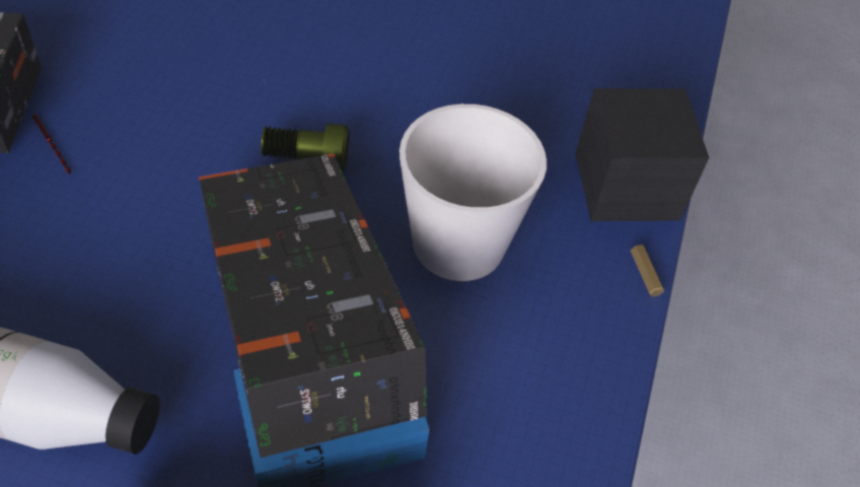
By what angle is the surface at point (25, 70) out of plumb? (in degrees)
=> 0 deg
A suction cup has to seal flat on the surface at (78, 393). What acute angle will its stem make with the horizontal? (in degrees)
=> 67 deg
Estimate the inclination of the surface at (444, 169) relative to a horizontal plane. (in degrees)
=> 81 deg
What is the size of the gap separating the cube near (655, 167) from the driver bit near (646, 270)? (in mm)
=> 25 mm
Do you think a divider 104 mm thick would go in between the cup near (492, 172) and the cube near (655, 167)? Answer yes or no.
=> no
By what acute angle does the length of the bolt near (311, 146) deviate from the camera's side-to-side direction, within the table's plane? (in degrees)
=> 4 deg
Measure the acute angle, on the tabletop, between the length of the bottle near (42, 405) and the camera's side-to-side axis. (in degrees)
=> 15 deg
